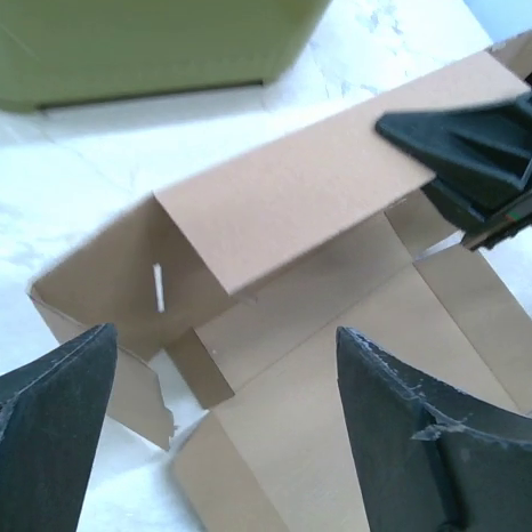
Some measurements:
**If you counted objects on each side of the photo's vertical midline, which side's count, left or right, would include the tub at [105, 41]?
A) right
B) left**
B) left

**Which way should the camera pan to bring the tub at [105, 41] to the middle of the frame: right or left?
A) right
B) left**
B) left

